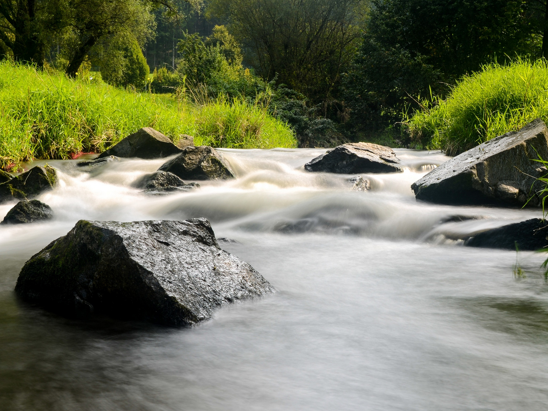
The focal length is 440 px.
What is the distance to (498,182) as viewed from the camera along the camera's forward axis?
4.89 m

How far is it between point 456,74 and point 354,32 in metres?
5.34

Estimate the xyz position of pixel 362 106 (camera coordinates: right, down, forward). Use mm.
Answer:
(3513, -3953, 17611)

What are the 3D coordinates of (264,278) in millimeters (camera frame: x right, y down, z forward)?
(-62, 467, 2828)

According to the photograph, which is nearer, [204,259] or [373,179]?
[204,259]

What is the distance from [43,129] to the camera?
6.76 meters

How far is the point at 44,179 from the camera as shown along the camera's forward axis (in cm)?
539

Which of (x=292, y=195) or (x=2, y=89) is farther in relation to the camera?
(x=2, y=89)

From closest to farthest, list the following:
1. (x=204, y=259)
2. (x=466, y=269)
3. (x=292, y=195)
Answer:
(x=204, y=259) < (x=466, y=269) < (x=292, y=195)

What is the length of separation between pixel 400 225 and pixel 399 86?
12589 millimetres

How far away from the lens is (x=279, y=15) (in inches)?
727

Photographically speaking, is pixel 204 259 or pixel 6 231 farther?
pixel 6 231

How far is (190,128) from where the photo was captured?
9312 millimetres

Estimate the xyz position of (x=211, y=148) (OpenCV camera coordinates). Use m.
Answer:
(-0.94, -0.85, 6.64)

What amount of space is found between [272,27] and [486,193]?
1606 cm

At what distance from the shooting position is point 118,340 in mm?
2039

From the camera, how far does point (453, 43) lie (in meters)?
16.2

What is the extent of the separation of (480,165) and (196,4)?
17.9 metres

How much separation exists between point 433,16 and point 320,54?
499 cm

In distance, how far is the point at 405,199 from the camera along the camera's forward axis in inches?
217

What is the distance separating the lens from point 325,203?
498 cm

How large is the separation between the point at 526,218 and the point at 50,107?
676cm

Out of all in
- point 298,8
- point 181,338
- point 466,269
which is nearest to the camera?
point 181,338
